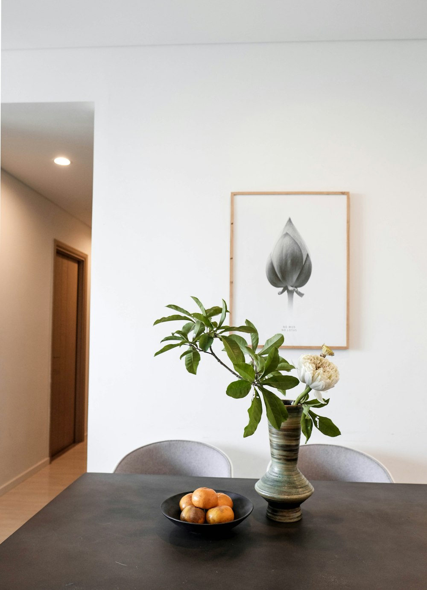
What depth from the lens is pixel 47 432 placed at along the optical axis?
4.42 m

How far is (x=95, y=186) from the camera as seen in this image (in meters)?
2.46

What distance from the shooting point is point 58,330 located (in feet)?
15.8

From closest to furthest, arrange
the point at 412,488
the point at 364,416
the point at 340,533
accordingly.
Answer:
1. the point at 340,533
2. the point at 412,488
3. the point at 364,416

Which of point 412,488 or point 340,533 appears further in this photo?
point 412,488

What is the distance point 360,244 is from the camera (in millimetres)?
2375

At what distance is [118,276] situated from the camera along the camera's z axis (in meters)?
2.43

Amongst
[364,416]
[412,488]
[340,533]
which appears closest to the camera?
[340,533]

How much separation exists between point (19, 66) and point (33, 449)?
10.0 ft

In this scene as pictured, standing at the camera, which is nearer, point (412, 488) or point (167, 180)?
point (412, 488)

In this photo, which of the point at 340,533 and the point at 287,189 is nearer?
the point at 340,533

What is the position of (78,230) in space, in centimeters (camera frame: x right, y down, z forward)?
(-153, -74, 537)

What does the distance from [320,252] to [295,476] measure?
134 centimetres

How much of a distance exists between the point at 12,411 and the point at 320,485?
290 cm

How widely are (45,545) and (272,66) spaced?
233cm

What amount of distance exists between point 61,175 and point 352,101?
91.3 inches

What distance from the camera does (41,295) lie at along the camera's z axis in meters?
4.30

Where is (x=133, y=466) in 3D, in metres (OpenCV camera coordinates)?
(-0.33, 0.71, 1.96)

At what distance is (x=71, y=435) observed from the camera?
5.21m

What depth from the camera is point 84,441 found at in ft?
17.8

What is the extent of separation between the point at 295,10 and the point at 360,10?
301mm

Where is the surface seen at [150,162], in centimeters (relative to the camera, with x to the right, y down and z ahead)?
(-33, -69, 245)

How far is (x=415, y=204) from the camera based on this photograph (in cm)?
237
